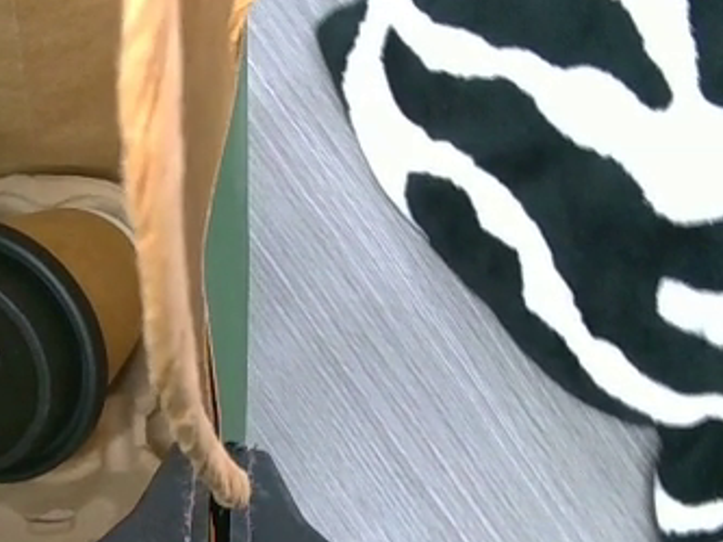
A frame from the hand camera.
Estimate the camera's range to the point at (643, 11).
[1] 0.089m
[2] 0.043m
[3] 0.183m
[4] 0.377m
[4] 0.377m
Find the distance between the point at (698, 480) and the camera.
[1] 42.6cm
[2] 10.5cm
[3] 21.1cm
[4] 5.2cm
[1] 42.6cm
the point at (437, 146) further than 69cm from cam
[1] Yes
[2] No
[2] No
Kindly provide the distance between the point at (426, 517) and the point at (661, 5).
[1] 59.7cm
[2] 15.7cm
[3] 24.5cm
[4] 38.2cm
[3] 24.5cm
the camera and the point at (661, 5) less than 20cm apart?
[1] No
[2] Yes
[1] No
